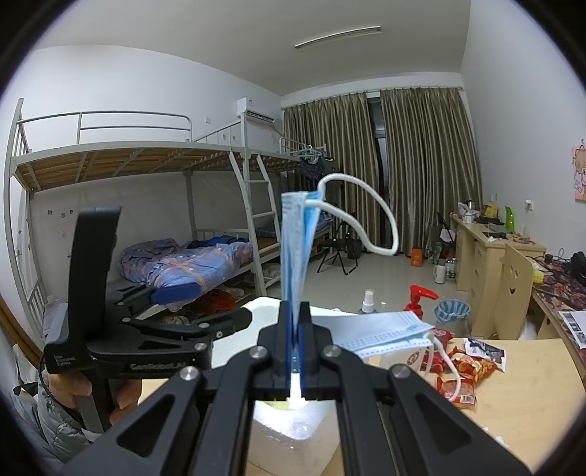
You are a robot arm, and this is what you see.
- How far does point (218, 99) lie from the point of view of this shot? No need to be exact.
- 2.5 metres
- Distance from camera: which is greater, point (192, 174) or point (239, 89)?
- point (239, 89)
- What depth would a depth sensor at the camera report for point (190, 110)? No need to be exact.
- 2.2 metres
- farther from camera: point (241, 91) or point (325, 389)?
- point (241, 91)
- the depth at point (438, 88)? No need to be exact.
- 2.2 metres
